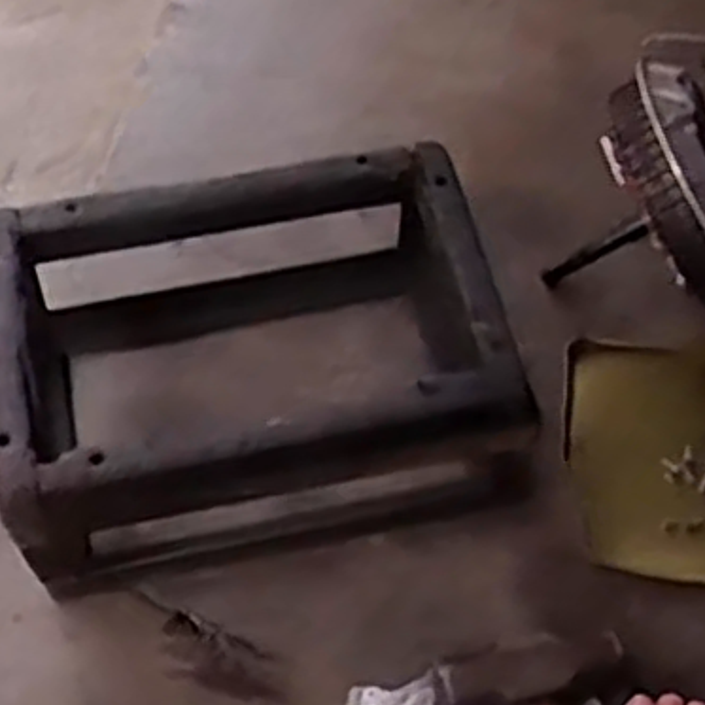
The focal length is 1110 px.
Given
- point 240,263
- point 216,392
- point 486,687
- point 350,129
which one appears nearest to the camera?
point 486,687

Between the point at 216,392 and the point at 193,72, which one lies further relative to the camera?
the point at 193,72

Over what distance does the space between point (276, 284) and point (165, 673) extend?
35.8 centimetres

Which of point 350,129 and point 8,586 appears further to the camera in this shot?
point 350,129

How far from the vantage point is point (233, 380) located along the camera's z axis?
94.9 cm

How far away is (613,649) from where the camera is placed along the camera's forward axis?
74.3cm

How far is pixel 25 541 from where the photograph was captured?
72.9cm

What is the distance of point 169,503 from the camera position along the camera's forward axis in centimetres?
74.0

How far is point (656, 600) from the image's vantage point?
81.7 centimetres

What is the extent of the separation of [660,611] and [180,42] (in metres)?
0.774

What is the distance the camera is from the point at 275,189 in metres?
0.861

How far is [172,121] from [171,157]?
0.045m

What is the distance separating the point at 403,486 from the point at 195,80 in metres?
0.527

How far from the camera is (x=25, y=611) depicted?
819 mm

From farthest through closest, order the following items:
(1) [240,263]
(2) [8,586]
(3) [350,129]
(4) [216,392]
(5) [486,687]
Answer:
(3) [350,129]
(1) [240,263]
(4) [216,392]
(2) [8,586]
(5) [486,687]

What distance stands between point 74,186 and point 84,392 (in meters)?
0.269

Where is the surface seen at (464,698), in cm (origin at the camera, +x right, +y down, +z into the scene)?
(7.4, 23.0, 72.6)

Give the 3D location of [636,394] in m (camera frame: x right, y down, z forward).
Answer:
(0.241, 0.036, 0.949)

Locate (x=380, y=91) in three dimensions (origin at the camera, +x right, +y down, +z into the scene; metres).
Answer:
(0.029, -0.265, 1.165)

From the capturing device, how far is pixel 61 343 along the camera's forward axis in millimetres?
966

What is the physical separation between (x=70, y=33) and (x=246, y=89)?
0.243m

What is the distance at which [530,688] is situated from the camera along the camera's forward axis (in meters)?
0.724
